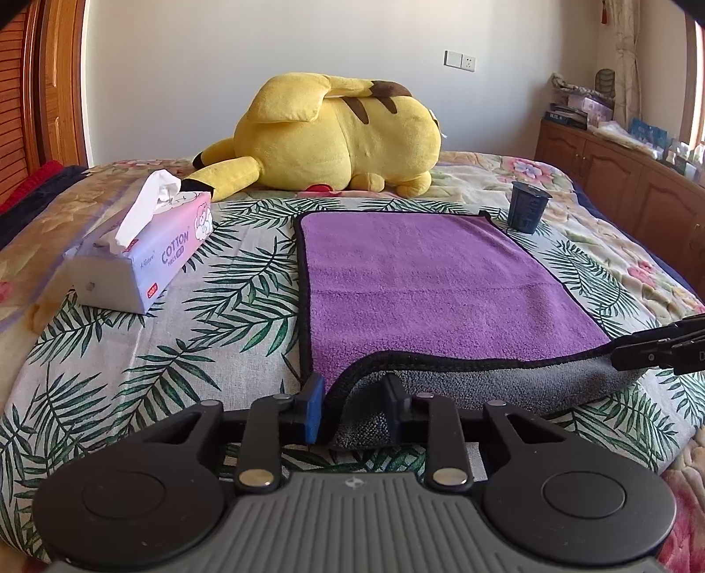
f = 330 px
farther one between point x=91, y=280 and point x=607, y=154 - Point x=607, y=154.
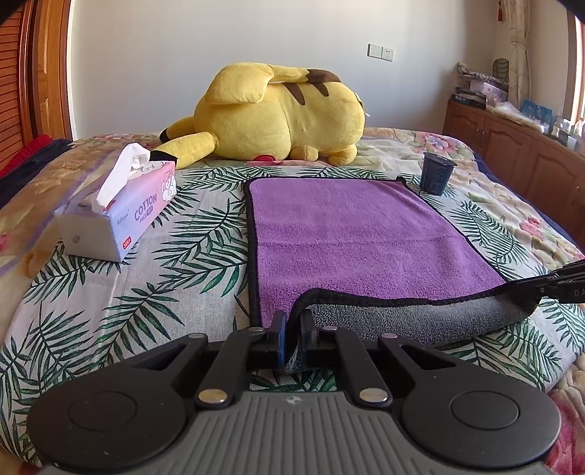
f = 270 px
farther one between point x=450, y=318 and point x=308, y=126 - Point x=308, y=126.
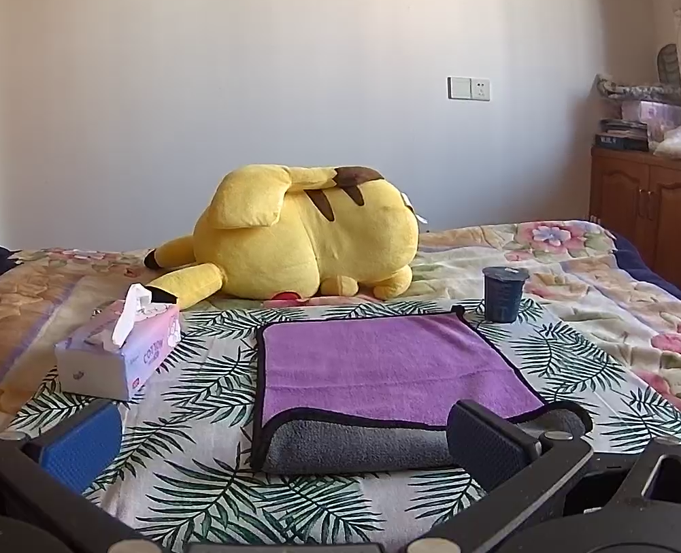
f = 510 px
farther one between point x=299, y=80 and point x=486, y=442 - Point x=299, y=80.
